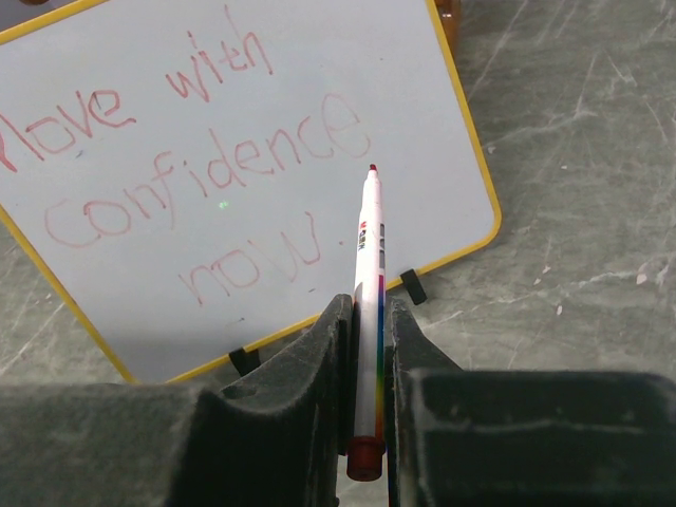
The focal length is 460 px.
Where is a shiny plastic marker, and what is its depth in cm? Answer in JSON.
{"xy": [368, 444], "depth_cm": 10.6}
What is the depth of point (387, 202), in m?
0.374
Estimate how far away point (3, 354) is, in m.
0.474
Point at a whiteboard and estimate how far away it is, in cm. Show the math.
Pixel: (166, 129)
Edge pixels: (16, 237), (449, 58)
Size in pixels = √((449 − 16)² + (237 − 58)²) = 469 px
True size ≈ 34.7 cm
Depth = focal length × true size ÷ size in pixels = 460 × 34.7 ÷ 469 = 34.0 cm
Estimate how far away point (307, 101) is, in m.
0.338
